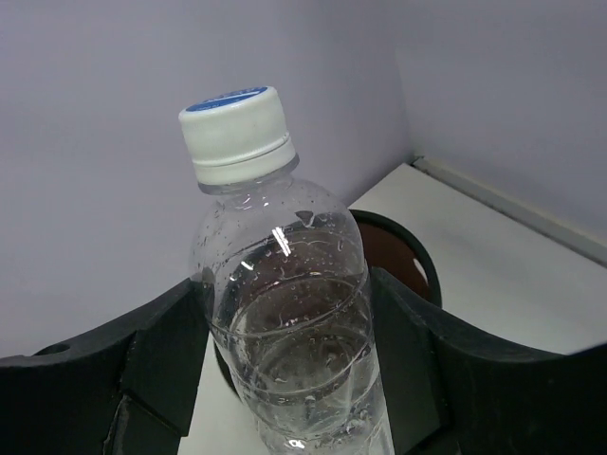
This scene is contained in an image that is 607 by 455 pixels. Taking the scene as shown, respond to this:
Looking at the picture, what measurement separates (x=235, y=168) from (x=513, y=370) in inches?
3.75

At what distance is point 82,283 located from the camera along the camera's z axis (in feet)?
1.70

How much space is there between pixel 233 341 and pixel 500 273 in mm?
495

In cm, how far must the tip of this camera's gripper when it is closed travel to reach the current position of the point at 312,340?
3.0

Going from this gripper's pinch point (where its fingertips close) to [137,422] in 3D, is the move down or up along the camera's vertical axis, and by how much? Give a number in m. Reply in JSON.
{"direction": "down", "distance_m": 0.022}

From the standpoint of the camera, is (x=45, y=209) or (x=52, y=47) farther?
(x=45, y=209)

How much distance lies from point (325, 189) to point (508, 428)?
615 mm

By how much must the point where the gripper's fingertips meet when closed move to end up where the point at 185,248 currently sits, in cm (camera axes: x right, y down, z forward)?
(-17.9, 0.9, 42.7)

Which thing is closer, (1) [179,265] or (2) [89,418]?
(2) [89,418]

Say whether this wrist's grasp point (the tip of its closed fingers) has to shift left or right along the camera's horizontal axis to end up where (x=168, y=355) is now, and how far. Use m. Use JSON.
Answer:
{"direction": "left", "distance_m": 0.031}

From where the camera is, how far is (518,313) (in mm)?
476

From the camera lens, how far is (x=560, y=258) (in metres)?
0.50

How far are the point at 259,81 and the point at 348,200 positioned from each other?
28.9cm

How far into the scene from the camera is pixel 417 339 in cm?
8.6

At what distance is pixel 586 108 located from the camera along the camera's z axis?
41.1 centimetres

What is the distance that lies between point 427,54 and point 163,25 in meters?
0.37

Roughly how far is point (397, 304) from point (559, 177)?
0.52 meters

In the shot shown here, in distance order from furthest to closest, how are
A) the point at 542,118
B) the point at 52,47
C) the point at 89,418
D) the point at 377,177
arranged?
the point at 377,177 → the point at 542,118 → the point at 52,47 → the point at 89,418

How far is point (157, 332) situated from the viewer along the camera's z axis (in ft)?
0.30

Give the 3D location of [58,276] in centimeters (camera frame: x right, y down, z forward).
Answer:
(-33.0, 6.2, 49.5)

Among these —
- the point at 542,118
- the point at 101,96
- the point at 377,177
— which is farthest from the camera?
the point at 377,177

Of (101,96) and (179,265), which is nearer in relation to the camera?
(101,96)

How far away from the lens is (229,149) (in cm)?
11.8

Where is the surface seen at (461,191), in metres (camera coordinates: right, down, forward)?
(0.268, -0.066, 0.641)

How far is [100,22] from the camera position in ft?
1.25

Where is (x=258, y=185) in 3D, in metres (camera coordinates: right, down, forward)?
(-0.016, -0.015, 0.128)

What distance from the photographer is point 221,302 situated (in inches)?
4.77
